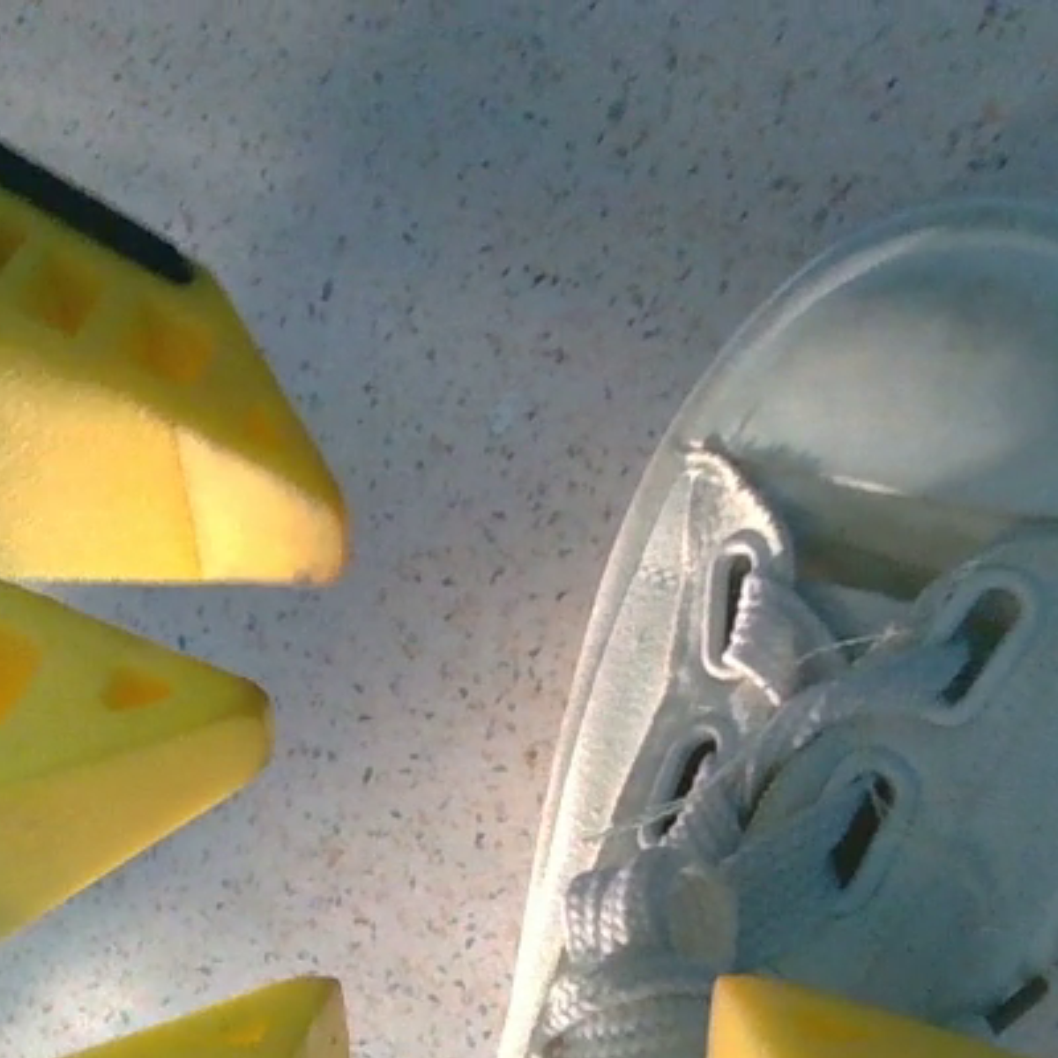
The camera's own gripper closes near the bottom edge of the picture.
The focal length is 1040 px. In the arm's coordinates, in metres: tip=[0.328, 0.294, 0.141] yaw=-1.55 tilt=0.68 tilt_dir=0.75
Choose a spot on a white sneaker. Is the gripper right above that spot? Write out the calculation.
White sneaker: at (897, 622)
Where the gripper would land: (628, 965)
Gap right in the picture ~ 0.022 m
Gap up in the picture ~ 0.039 m
Picture right, in the arm's axes = (cos(yaw), sin(yaw)) = (cos(-1.55), sin(-1.55)) = (0.021, -1.000)
Picture up, in the arm's axes = (-sin(yaw), cos(yaw)) = (1.000, 0.021)
Move = gap right * picture right + gap up * picture up = 0.022 * (0.021, -1.000) + 0.039 * (1.000, 0.021) = (0.039, -0.021) m
Target = tip + move = (0.328, 0.294) + (0.039, -0.021) = (0.367, 0.273) m
Length of the move = sqrt(0.039**2 + (-0.021)**2) = 0.044 m
Lined up (within 0.02 m)? 0.044 >= 0.02, so no
